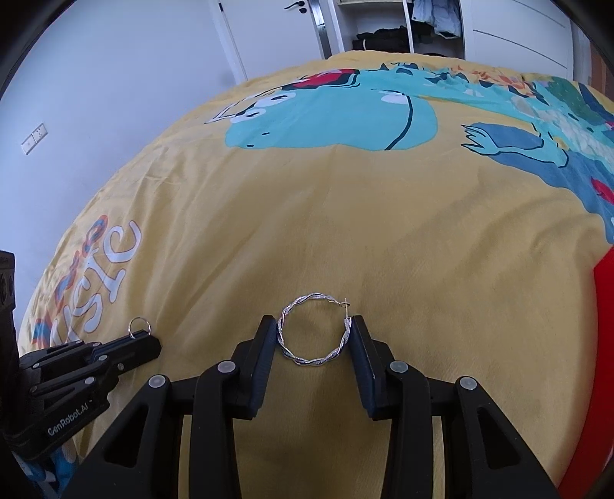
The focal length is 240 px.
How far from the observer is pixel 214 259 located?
0.167 meters

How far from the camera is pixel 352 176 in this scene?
7.14 inches

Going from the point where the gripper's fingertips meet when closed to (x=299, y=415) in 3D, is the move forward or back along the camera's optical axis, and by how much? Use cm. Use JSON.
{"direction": "back", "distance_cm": 3.1}

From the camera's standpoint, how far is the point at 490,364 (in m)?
0.086

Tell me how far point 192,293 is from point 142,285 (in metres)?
0.070

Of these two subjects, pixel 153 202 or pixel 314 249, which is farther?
pixel 153 202

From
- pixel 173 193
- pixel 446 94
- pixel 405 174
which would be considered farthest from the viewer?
pixel 446 94

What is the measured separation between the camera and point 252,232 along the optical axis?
0.171 meters

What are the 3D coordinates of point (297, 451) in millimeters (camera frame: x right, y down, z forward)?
(-7, 92, 88)

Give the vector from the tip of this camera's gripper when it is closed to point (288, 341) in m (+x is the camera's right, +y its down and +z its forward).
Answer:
(-0.014, 0.006, -0.008)

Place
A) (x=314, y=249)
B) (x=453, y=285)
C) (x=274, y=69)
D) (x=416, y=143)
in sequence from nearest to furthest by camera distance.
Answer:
1. (x=453, y=285)
2. (x=314, y=249)
3. (x=416, y=143)
4. (x=274, y=69)

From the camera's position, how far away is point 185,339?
5.29 inches

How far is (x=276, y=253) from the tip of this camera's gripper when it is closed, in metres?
0.055

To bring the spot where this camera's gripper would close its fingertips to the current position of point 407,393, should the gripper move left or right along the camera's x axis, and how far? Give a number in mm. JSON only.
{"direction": "right", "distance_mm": 29}

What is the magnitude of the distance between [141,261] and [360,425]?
23.2 cm

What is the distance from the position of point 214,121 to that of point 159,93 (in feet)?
4.640

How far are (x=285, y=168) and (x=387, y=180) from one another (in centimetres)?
9.6

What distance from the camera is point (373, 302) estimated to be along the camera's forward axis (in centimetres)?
12.2

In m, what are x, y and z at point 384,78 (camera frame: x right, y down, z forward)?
(0.148, -0.377, 0.361)

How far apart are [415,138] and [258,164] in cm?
16.7

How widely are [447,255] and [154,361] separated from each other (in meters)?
0.206

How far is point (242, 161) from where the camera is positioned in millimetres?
243

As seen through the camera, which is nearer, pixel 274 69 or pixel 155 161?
pixel 155 161

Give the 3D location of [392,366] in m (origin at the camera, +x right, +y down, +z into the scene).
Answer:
(0.029, 0.038, 0.076)

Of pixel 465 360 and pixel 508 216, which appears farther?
pixel 508 216

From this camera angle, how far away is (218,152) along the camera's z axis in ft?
0.923

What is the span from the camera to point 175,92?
1193 millimetres
